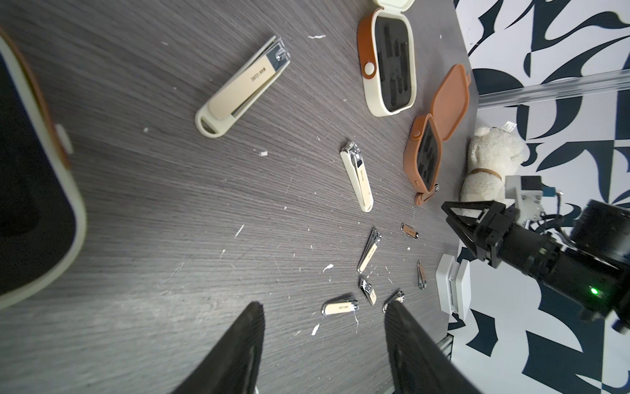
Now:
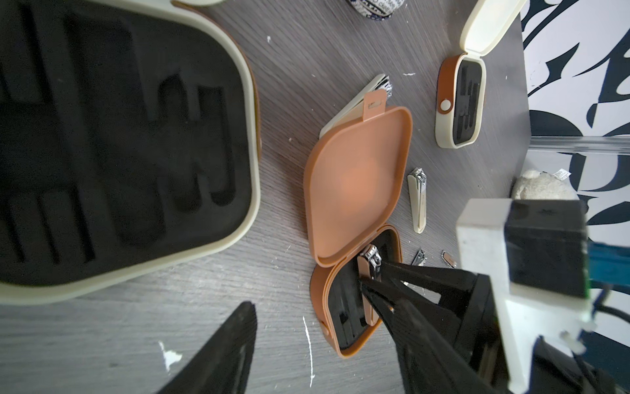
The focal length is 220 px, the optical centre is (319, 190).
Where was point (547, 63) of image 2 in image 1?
[480, 18]
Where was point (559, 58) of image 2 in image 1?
[490, 12]
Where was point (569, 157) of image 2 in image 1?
[514, 109]
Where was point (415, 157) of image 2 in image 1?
[346, 130]
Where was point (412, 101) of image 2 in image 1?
[327, 67]
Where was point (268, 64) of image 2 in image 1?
[75, 30]
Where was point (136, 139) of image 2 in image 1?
out of view
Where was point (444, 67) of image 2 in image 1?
[361, 27]
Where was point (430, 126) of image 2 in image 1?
[358, 95]
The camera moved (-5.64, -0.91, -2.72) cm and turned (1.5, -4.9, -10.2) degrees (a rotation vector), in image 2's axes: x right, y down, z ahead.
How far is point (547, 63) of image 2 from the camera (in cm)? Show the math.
In image 1: (480, 18)
Lens distortion: small, but non-square pixels can throw off triangulation
Depth by eye ≈ 52.0 cm
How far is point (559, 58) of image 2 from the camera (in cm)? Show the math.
In image 1: (490, 12)
Lens distortion: small, but non-square pixels can throw off triangulation
Depth by eye ≈ 50.4 cm
